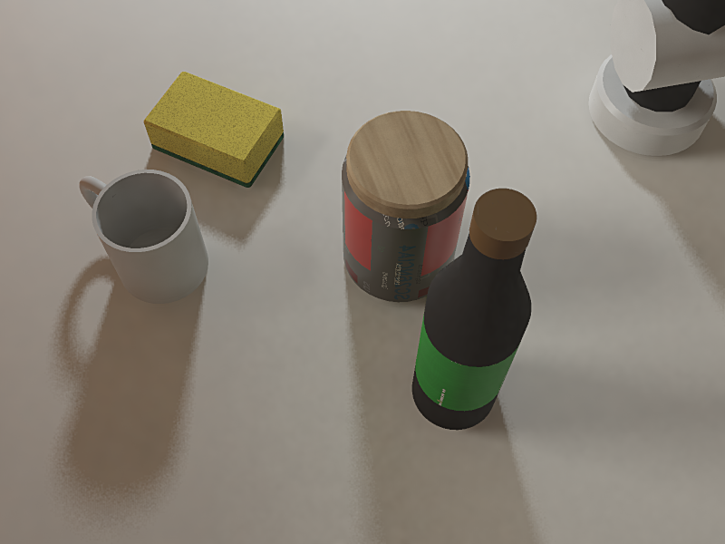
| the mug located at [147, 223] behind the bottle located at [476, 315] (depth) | 7.9in |
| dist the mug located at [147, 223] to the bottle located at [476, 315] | 12.2in |
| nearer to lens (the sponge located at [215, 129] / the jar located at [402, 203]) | the jar |
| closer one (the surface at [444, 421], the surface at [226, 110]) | the surface at [444, 421] |
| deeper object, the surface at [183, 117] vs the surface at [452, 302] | the surface at [183, 117] |
